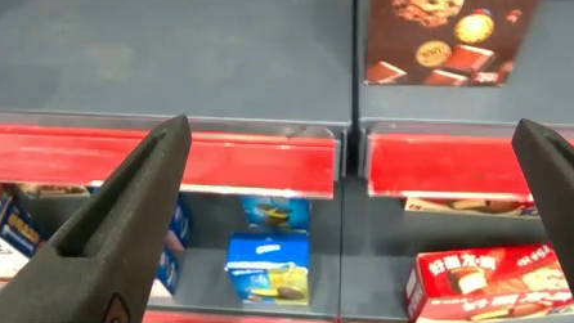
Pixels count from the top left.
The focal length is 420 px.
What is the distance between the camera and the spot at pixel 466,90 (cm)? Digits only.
28
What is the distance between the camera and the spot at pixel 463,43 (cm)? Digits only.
25
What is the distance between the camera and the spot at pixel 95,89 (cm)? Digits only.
29
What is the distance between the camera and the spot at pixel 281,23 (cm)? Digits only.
32
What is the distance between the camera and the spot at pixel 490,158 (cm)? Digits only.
26
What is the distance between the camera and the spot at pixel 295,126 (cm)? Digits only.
27
